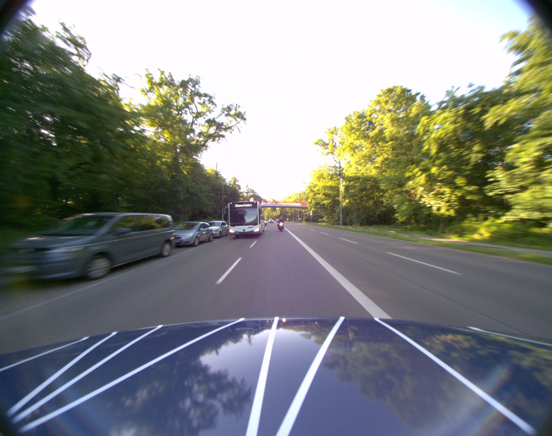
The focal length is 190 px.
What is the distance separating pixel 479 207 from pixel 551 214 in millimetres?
4273

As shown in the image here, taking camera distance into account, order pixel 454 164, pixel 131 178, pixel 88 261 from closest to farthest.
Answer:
pixel 88 261 < pixel 131 178 < pixel 454 164

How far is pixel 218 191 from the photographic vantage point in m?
35.2

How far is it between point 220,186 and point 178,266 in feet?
94.9

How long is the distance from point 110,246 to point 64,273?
4.01ft

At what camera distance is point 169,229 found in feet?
28.7

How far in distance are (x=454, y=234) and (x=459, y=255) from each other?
8.30 m

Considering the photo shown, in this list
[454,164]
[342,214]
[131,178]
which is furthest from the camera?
[342,214]

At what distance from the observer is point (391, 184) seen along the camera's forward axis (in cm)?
1901

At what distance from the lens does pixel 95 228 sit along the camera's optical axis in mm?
6872

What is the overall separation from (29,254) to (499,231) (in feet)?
63.8

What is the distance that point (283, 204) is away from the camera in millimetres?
65573

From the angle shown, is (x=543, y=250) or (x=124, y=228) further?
(x=543, y=250)

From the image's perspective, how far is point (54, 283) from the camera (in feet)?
14.7

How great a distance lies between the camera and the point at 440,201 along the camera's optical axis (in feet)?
47.3

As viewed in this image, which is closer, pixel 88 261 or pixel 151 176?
pixel 88 261

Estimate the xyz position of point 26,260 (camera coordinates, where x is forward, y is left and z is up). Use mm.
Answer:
(4418, 5700, -915)

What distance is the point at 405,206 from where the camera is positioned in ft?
54.2

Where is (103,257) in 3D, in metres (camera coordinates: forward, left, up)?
(5.40, 4.84, -1.05)

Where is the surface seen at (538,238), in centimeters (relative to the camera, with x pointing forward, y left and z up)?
(1035, -1394, -98)

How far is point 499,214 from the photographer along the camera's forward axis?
13.3m

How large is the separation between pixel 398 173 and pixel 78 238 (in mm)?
21536

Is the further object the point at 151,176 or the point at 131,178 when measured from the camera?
the point at 151,176
